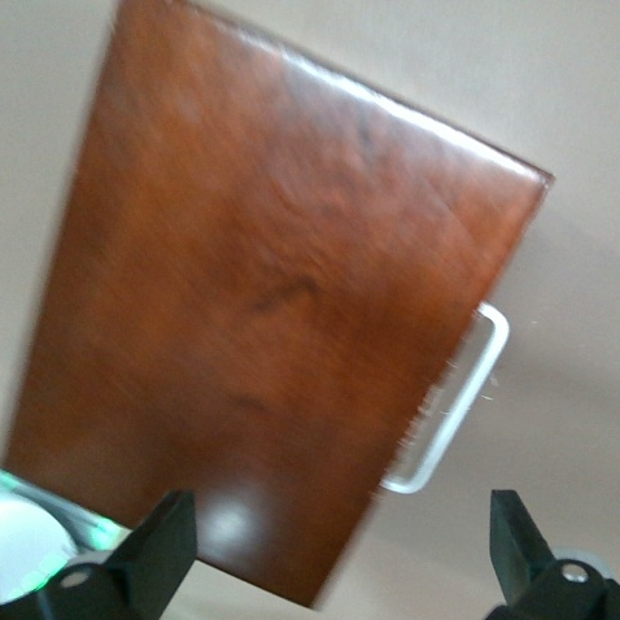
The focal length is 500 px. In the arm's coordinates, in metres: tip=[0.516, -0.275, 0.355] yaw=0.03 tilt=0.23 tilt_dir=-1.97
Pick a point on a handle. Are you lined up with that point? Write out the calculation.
Handle: pixel (404, 485)
Spot straight below the gripper: (381, 345)
Offset right in the image ≈ 0.006 m
Offset up in the image ≈ -0.240 m
Image right, in the arm's axes = (cos(yaw), sin(yaw)) = (cos(0.03), sin(0.03)) = (1.000, 0.030)
Image up, in the arm's axes = (-sin(yaw), cos(yaw)) = (-0.030, 1.000)
Move = offset right * image right + offset up * image up = 0.006 * (1.000, 0.030) + (-0.240) * (-0.030, 1.000) = (0.013, -0.240) m
Target = tip + move = (0.516, -0.275) + (0.013, -0.240) = (0.529, -0.515) m
Distance to move = sqrt(0.013^2 + (-0.240)^2) = 0.240 m
Lined up (within 0.02 m)? 0.240 >= 0.02, so no
